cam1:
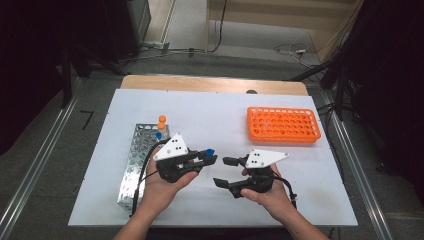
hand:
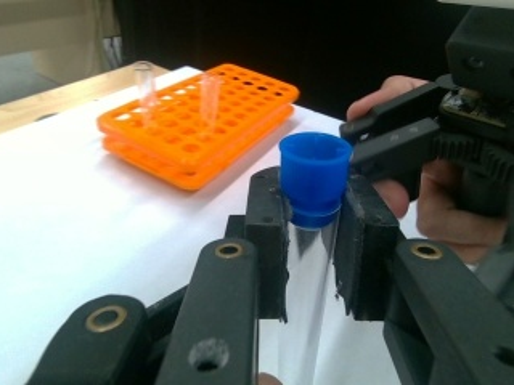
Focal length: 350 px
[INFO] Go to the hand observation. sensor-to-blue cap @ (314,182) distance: 9.0 centimetres
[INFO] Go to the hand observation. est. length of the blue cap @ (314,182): 2.8 centimetres
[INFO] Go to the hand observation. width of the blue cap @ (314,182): 1.8 centimetres
